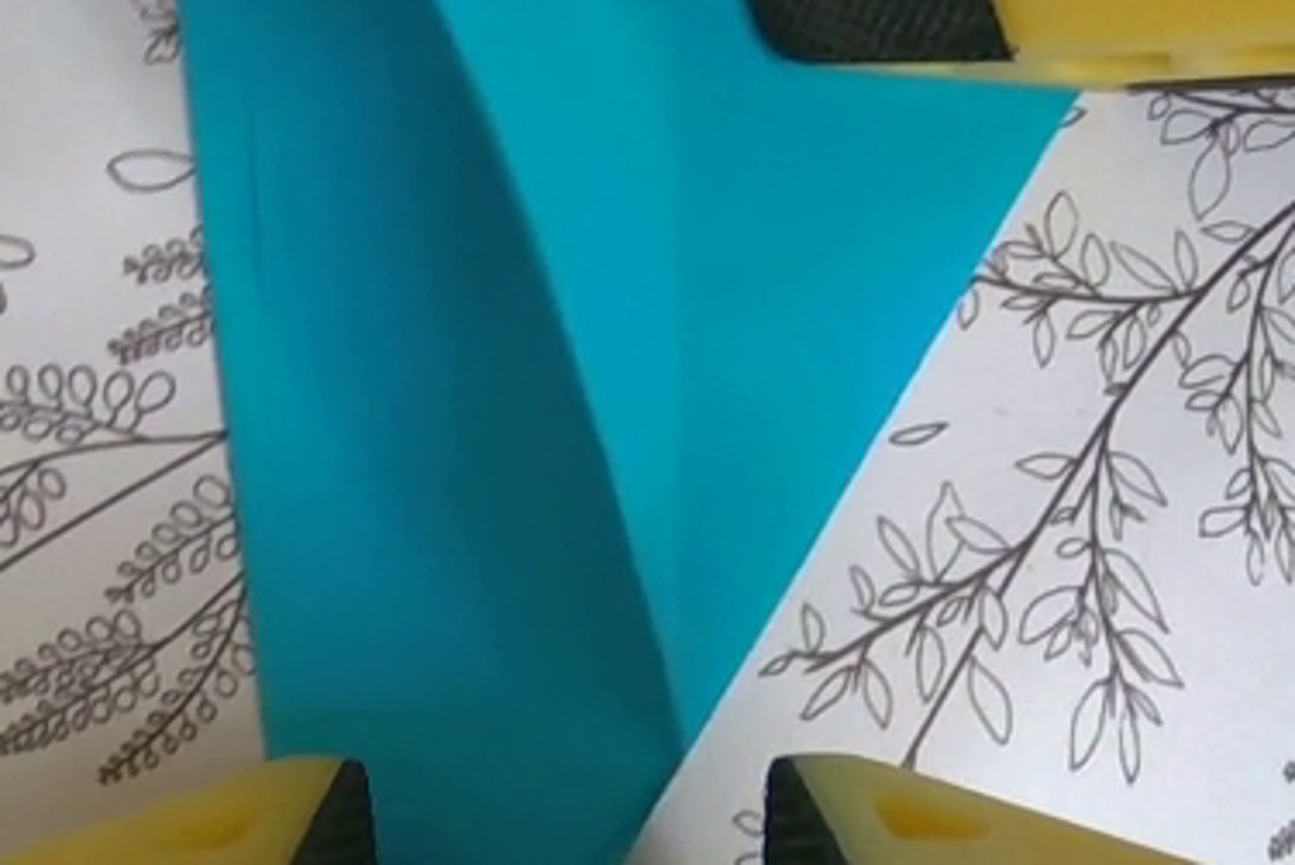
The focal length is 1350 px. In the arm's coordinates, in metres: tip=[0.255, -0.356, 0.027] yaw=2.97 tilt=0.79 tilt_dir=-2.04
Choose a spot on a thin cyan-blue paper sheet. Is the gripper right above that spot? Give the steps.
Thin cyan-blue paper sheet: pixel (583, 284)
Going straight down, the gripper lands at: (537, 807)
Gap right in the image ≈ 0.004 m
Gap up in the image ≈ 0.040 m
Image right, in the arm's axes = (cos(yaw), sin(yaw)) = (cos(2.97), sin(2.97)) = (-0.985, 0.171)
Image up, in the arm's axes = (-sin(yaw), cos(yaw)) = (-0.171, -0.985)
Move = gap right × image right + gap up × image up = 0.004 × (-0.985, 0.171) + 0.040 × (-0.171, -0.985) = (-0.011, -0.039) m
New position = tip + move = (0.255, -0.356) + (-0.011, -0.039) = (0.244, -0.395) m
Length of the move = √((-0.011)² + (-0.039)²) = 0.041 m
Lined up (within 0.02 m)? 0.041 ≥ 0.02, so no
